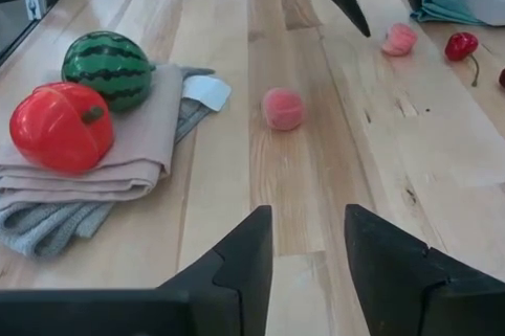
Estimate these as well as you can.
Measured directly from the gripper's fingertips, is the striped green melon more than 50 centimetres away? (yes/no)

no

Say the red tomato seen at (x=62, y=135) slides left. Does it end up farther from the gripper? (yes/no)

yes

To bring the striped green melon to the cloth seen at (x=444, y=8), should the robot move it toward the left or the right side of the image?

right

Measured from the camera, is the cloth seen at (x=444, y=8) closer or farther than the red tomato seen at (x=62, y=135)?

farther

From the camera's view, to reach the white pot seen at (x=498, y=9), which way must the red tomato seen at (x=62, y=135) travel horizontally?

right

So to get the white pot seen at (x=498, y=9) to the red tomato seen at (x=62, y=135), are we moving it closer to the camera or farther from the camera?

closer

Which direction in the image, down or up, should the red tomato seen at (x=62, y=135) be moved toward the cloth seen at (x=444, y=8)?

up

